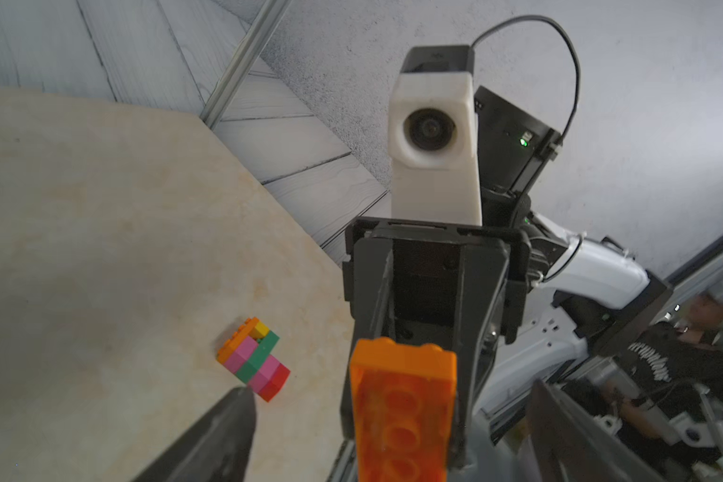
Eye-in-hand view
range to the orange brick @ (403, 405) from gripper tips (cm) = 0.6
